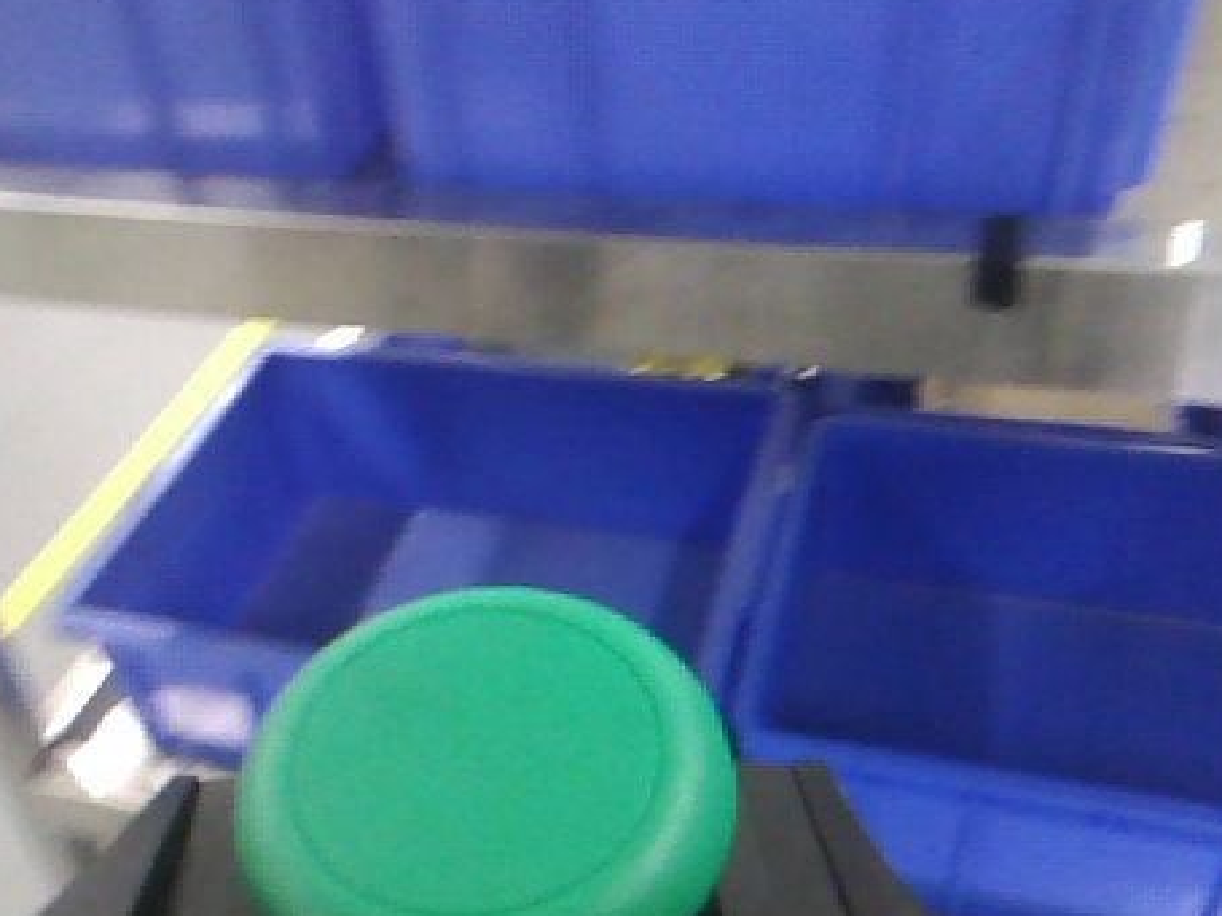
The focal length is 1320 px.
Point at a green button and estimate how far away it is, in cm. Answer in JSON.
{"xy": [487, 823], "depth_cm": 9.5}
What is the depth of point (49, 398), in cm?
226.9
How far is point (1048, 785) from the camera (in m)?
0.717
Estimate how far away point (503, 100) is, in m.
0.579
